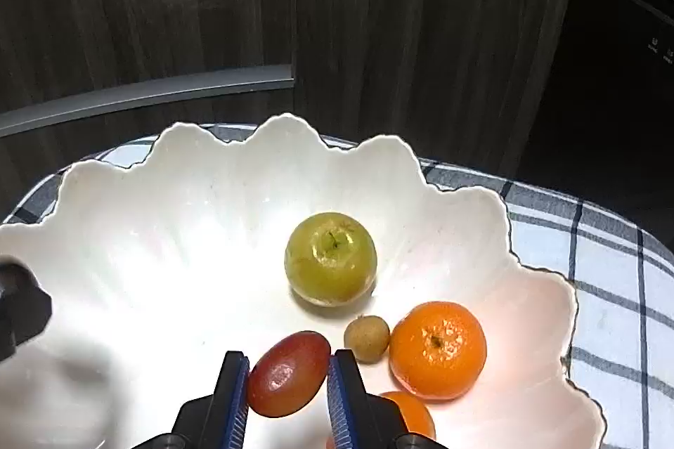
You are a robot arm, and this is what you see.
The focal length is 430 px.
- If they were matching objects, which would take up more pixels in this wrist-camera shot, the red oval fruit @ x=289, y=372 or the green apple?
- the red oval fruit
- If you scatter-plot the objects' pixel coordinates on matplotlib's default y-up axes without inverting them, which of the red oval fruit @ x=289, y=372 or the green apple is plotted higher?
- the red oval fruit
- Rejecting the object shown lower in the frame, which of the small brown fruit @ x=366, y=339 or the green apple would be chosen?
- the green apple
